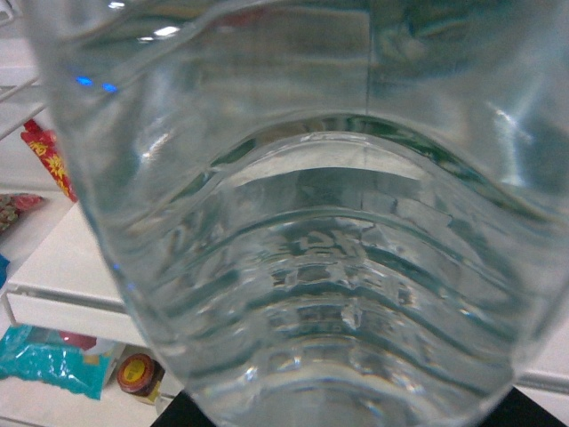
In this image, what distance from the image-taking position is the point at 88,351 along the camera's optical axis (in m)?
0.464

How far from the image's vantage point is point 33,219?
701 millimetres

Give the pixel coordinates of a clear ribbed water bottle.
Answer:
(293, 231)

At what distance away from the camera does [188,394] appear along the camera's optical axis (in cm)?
8.0

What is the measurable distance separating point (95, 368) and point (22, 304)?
21.1 cm

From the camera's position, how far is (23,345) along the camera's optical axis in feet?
1.577

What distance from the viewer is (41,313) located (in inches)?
11.09

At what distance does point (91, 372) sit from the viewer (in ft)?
1.475

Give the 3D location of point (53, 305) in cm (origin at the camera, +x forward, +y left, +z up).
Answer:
(27.4, 18.4, -6.5)

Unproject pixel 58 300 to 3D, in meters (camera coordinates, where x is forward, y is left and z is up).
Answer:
(0.274, 0.180, -0.061)

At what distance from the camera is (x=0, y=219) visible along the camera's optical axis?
657 millimetres

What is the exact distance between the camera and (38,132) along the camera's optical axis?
0.622 m
